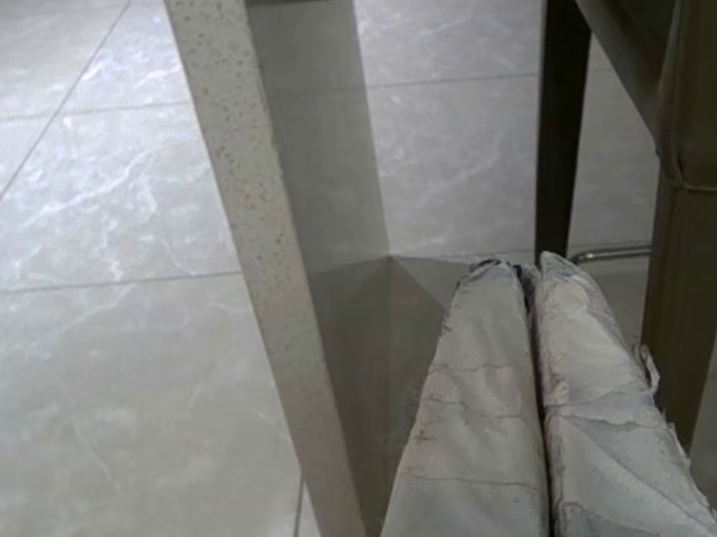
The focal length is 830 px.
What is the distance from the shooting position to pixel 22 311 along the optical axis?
1.319m

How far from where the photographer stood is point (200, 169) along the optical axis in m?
1.602

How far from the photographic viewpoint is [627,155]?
57.76 inches

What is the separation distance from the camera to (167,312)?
1274 mm

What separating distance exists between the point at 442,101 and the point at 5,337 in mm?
927

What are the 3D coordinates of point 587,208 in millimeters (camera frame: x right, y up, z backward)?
(384, 102, -1358)

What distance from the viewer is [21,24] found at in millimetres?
2327

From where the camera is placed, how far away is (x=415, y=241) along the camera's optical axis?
1.342 m

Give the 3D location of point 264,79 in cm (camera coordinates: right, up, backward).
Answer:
(-5.1, 10.5, -47.9)

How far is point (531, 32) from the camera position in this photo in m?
1.922

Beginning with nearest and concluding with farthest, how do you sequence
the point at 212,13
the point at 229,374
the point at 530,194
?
the point at 212,13 < the point at 229,374 < the point at 530,194

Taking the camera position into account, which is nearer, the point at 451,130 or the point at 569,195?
the point at 569,195

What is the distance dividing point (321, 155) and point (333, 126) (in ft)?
0.302

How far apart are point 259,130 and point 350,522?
0.391 m

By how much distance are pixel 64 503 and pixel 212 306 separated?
37.2 centimetres

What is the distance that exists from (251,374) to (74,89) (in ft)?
3.591

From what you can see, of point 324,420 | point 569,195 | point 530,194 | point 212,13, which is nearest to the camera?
point 212,13

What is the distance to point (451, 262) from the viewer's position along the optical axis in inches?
50.71

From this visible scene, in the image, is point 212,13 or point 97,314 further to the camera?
point 97,314

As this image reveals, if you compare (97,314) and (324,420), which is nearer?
(324,420)

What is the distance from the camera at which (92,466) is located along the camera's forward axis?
104.6cm

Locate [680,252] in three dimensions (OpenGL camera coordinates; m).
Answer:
(0.185, 0.010, -0.457)

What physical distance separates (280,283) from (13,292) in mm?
934
